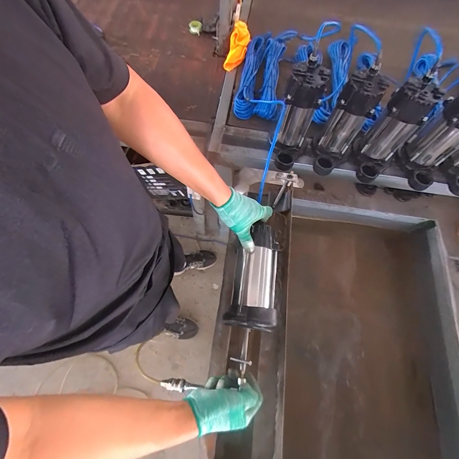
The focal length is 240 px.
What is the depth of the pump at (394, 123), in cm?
64.7
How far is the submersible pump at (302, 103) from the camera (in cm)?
65.4
